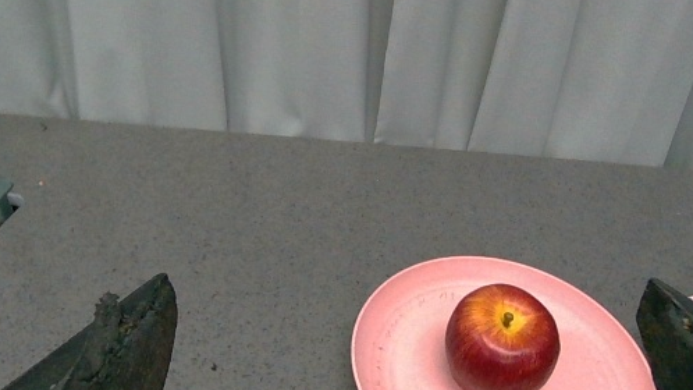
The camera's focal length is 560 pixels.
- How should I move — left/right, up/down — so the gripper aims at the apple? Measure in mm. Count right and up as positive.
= 92, -205
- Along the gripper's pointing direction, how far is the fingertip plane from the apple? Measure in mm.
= 200
